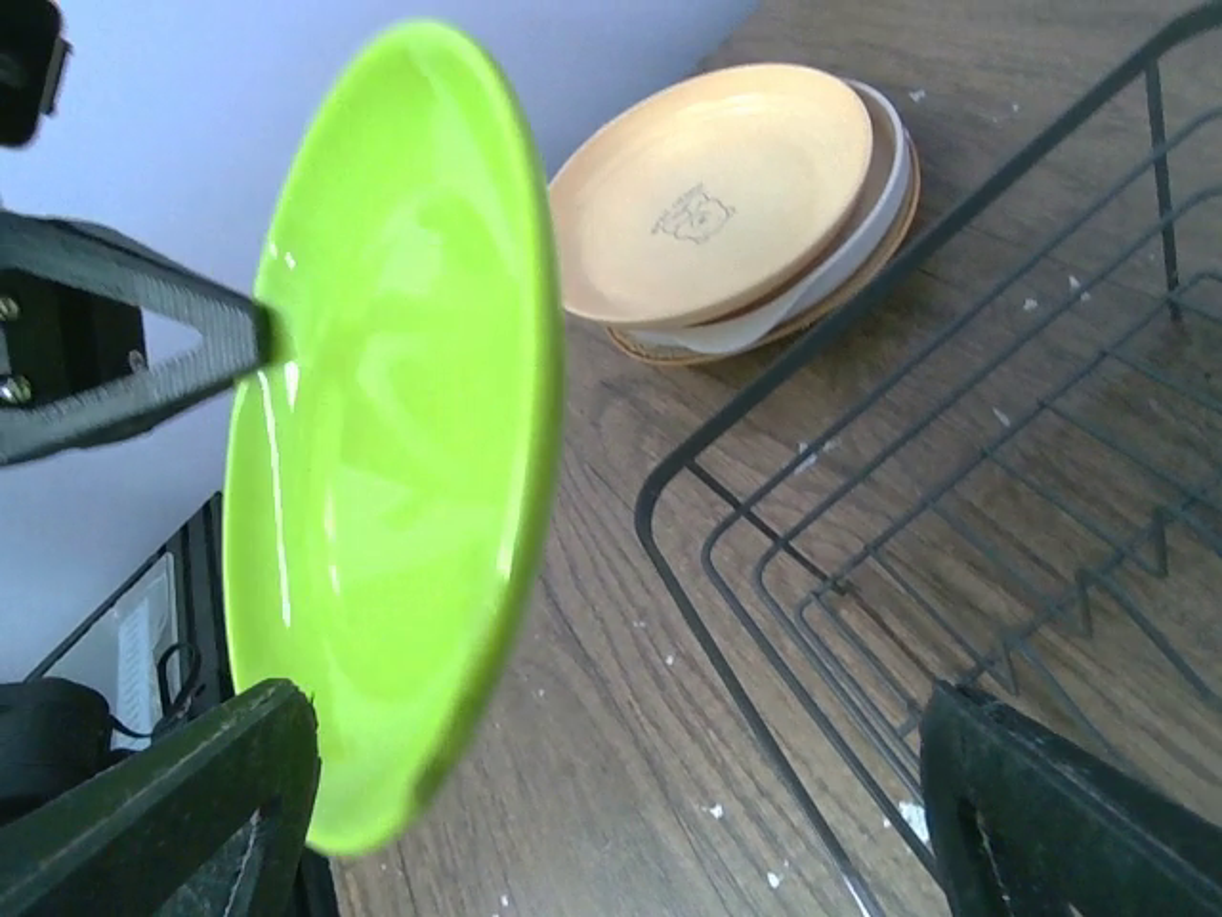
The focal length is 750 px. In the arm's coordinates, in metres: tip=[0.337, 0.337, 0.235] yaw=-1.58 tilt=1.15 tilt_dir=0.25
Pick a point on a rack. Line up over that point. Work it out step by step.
Rack: pixel (990, 516)
Where the gripper would land: (948, 903)
Error right in the picture ≈ 0.051 m
Error up in the picture ≈ 0.132 m
Picture right, in the arm's axes = (cos(yaw), sin(yaw)) = (cos(-1.58), sin(-1.58)) = (-0.009, -1.000)
Picture up, in the arm's axes = (-sin(yaw), cos(yaw)) = (1.000, -0.009)
Move = error right × picture right + error up × picture up = 0.051 × (-0.009, -1.000) + 0.132 × (1.000, -0.009) = (0.132, -0.052) m
Goal = tip + move = (0.337, 0.337) + (0.132, -0.052) = (0.469, 0.285) m
Distance to move = √(0.132² + (-0.052)²) = 0.142 m
Lined up already (within 0.02 m)? 0.142 ≥ 0.02, so no
